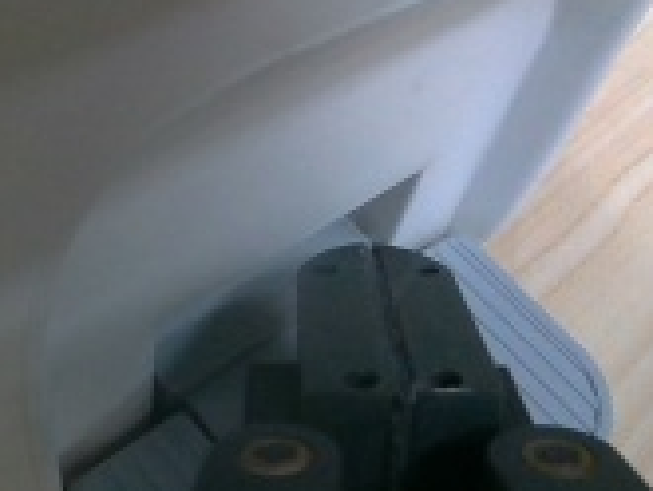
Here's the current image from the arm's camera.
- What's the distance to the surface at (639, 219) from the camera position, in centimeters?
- 15.9 centimeters
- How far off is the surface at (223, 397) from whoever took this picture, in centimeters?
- 10.0 centimeters
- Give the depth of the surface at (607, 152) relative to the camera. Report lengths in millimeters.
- 168 millimeters
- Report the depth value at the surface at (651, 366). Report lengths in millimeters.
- 140 millimeters
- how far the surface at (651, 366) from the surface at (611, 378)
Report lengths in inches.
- 0.3 inches
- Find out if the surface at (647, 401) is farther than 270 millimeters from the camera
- no
